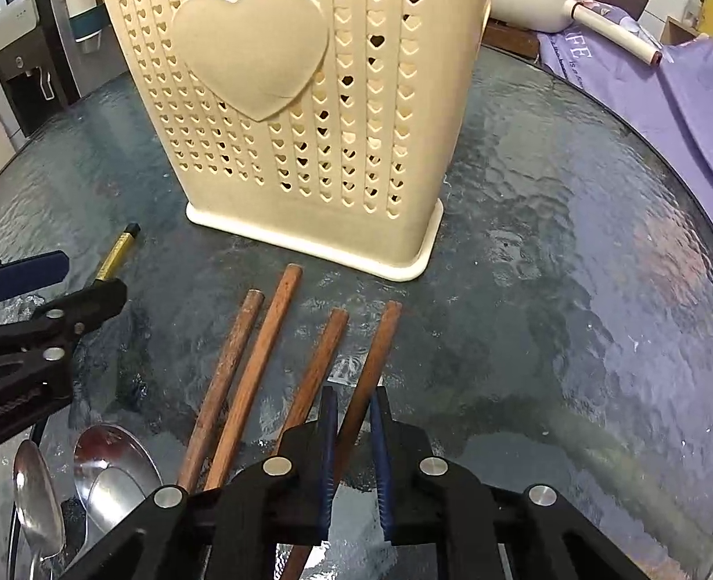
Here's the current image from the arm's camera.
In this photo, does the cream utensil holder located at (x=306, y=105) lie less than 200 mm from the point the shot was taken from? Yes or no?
yes
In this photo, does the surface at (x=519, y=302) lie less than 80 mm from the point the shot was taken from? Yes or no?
no
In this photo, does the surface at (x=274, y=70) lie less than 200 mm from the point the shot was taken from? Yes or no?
yes
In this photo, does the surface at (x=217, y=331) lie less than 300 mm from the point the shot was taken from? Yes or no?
yes
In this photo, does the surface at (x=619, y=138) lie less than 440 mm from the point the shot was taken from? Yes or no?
yes
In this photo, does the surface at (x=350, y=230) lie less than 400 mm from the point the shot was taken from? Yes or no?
yes
